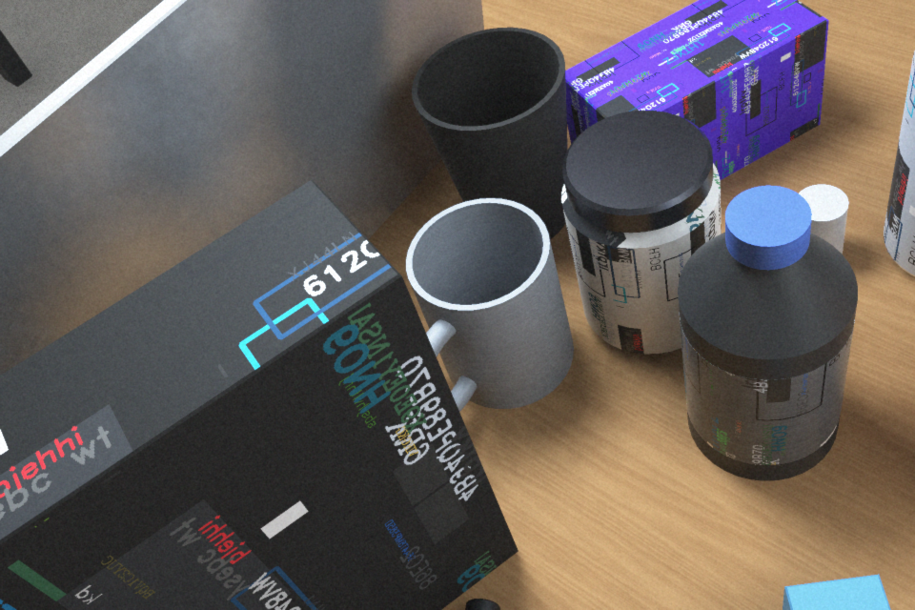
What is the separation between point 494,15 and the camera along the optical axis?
27.60 inches

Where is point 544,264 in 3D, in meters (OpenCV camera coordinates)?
(0.039, -0.018, 0.434)

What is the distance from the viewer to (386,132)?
54.9cm

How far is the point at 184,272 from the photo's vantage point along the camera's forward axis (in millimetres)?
311

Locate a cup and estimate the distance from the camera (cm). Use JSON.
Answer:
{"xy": [497, 93], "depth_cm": 54.3}

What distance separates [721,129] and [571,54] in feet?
0.537

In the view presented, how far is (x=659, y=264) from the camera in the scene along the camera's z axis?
431mm

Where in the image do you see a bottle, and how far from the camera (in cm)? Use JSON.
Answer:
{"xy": [766, 337], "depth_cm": 36.0}

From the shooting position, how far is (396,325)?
0.988 feet

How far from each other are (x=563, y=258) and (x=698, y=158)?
0.451ft

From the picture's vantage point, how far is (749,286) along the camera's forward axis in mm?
358

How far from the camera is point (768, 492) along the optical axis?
43.3 cm

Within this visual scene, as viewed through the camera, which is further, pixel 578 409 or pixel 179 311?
pixel 578 409

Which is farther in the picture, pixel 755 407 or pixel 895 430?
pixel 895 430

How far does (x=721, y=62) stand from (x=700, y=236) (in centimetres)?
12.6

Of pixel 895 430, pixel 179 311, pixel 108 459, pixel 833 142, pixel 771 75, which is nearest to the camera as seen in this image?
pixel 108 459

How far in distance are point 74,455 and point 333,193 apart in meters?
0.281

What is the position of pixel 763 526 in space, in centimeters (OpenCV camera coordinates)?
(13.5, 9.7, 42.4)

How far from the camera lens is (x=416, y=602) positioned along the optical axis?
416 mm
